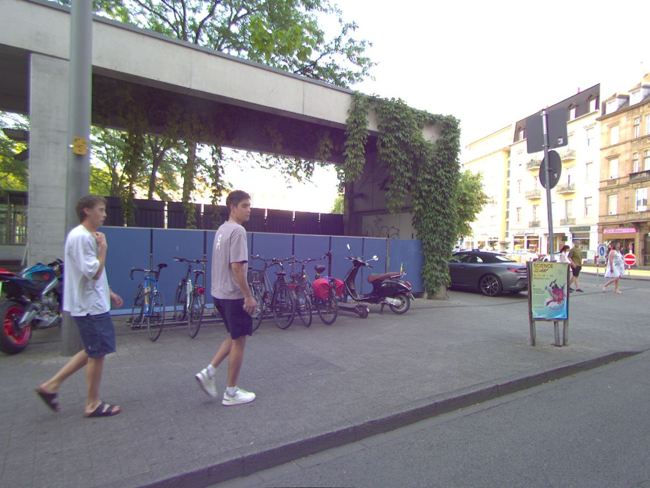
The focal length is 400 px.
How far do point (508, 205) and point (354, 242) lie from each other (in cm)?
5951

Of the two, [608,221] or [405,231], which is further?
[608,221]

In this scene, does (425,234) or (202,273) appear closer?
(202,273)

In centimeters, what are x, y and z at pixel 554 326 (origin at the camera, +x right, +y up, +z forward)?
(439, -152, 779)

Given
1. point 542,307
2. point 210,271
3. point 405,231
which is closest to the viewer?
point 210,271

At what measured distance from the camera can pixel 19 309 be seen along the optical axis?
4949mm

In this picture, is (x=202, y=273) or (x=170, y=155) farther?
(x=170, y=155)

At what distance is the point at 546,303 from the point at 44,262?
259 inches

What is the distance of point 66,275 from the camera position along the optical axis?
9.95 feet

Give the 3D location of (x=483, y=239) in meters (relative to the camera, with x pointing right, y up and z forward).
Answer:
(26.90, 0.73, 68.87)

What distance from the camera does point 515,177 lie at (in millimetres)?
61183

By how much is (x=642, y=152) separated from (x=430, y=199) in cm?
4313

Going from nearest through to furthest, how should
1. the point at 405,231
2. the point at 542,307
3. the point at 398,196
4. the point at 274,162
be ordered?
the point at 542,307
the point at 398,196
the point at 405,231
the point at 274,162

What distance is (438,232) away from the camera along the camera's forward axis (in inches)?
445

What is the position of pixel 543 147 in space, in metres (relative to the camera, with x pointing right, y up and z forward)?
(3.53, 1.49, 6.59)

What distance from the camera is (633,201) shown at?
137 ft

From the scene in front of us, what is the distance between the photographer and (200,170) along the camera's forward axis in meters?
26.4

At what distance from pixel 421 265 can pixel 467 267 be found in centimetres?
288

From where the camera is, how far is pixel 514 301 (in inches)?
450

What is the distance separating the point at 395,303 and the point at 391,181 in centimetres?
343

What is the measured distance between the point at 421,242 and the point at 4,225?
40.4 meters

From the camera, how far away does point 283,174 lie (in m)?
20.5

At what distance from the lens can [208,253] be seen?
350 centimetres
